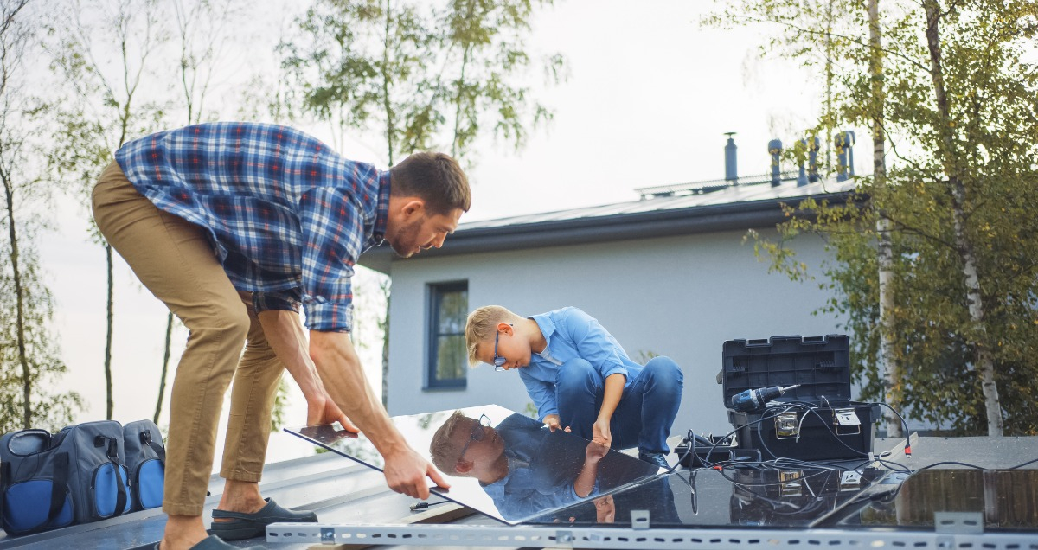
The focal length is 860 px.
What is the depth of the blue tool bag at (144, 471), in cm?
331.6
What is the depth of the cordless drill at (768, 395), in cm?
368.4
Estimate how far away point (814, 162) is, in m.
6.955
